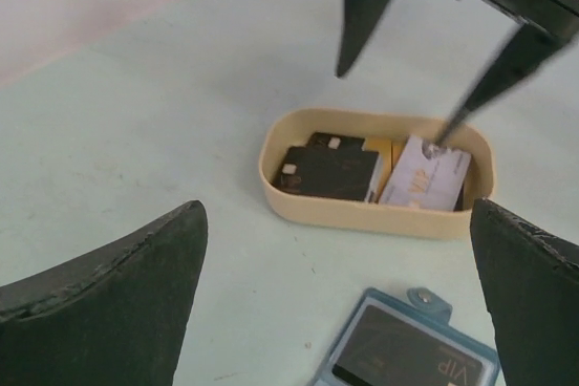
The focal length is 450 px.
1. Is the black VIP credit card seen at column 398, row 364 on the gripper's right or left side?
It's right for the black VIP credit card seen at column 398, row 364.
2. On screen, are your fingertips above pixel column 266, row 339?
Yes.
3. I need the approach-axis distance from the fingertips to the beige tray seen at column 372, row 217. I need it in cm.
Close to 10cm.
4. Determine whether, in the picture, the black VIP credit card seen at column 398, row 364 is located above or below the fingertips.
The black VIP credit card seen at column 398, row 364 appears below the fingertips in the picture.
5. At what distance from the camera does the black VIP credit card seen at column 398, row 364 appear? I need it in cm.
The black VIP credit card seen at column 398, row 364 sits about 29cm away.
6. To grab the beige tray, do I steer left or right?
Looks like right.
